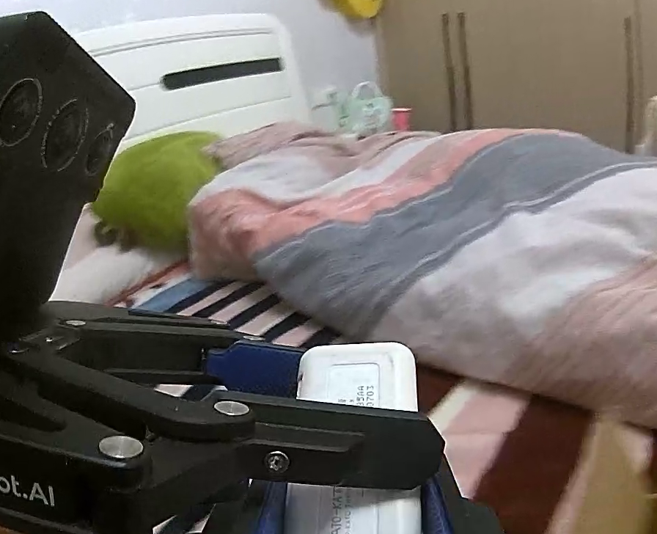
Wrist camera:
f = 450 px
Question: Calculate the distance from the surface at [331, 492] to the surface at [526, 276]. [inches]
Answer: 14.8 inches

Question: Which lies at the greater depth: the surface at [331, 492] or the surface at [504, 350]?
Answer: the surface at [504, 350]

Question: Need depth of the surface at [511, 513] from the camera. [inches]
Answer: 11.1 inches

